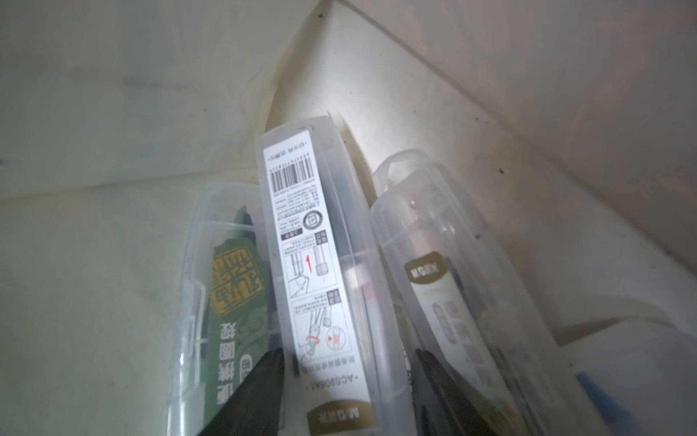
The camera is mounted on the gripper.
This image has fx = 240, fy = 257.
What's the camera's distance to the surface at <428, 417> (meters)? A rough figure will do. Number only.
0.08

Q: distance between the surface at <446, 377> and the surface at <334, 211> (meters)? A rough figure will do. Number only.
0.07

What's the distance to the surface at <327, 354> from the camera position (meters)? A rough figure will do. Number only.
0.09

Any idea how far the surface at <440, 419> is from the surface at <327, 354> (meters)? A rough figure will do. Number only.
0.04

Report the depth value at the surface at <440, 419>. Answer in meters. A rough figure will do. Number only.
0.07

How far from the camera would you say the surface at <311, 170> is (meters)? A rough figure will do. Number only.
0.11

